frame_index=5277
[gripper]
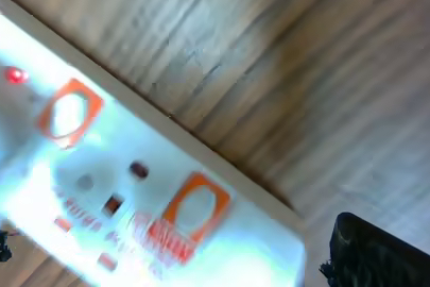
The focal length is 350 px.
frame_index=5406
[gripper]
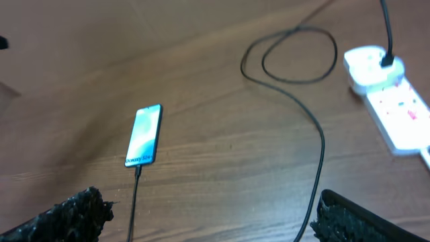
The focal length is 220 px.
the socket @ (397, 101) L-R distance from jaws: 27.9 cm right
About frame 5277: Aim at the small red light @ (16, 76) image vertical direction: up
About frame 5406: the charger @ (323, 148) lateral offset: 17.8 cm right
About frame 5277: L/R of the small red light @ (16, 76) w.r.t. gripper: left
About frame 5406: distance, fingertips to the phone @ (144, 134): 44.6 cm
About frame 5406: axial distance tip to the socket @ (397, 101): 24.2 cm
